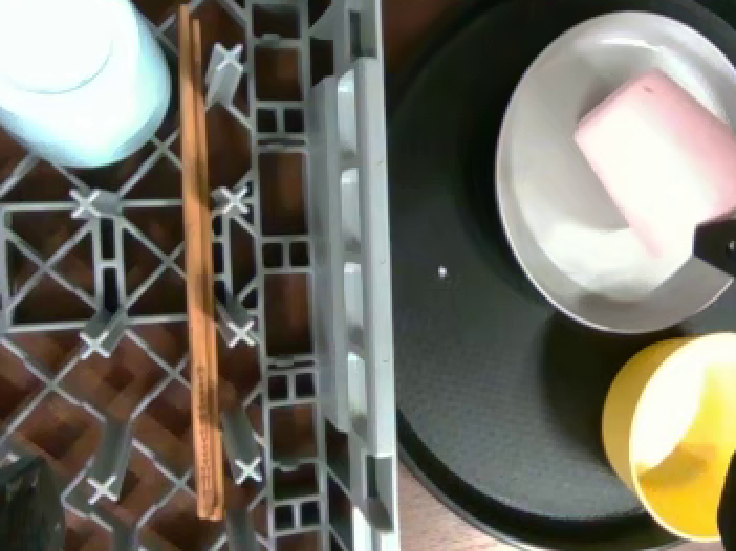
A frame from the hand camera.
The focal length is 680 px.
(1) Distance from the end of the fingers to the chopstick at 200,300, please.
Solution: 0.241 metres
(2) Distance from the end of the fingers to the yellow bowl at 703,399, please.
Solution: 0.401 metres
